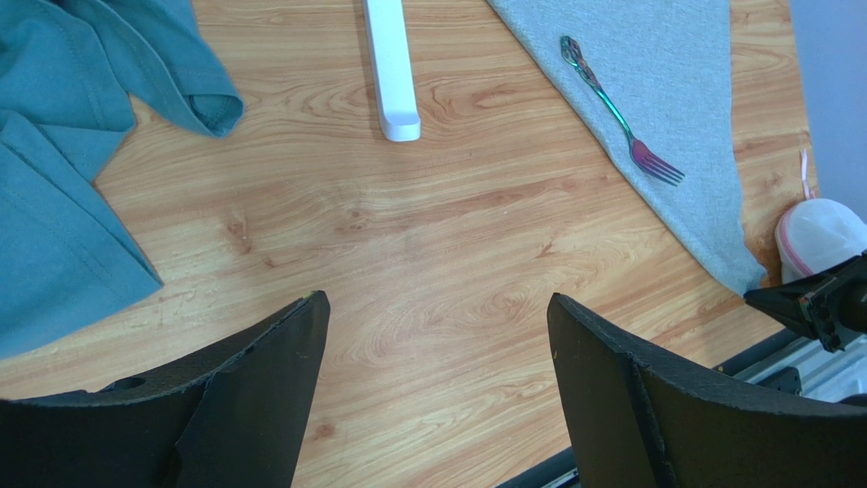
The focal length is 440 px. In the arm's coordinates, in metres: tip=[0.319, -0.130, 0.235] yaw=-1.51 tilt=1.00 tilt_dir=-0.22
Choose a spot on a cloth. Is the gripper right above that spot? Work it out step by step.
Cloth: at (89, 49)
Spot straight below the gripper: (329, 288)
Offset right in the image ~ -0.162 m
Offset up in the image ~ 0.154 m
Image right, in the arm's axes = (cos(yaw), sin(yaw)) = (cos(-1.51), sin(-1.51)) = (0.061, -0.998)
Image up, in the arm's axes = (-sin(yaw), cos(yaw)) = (0.998, 0.061)
Move = offset right * image right + offset up * image up = -0.162 * (0.061, -0.998) + 0.154 * (0.998, 0.061) = (0.144, 0.171) m
Target = tip + move = (0.319, -0.130) + (0.144, 0.171) = (0.463, 0.041) m
Length of the move = sqrt(0.144**2 + 0.171**2) = 0.224 m
Lined up (within 0.02 m)? 0.224 >= 0.02, so no
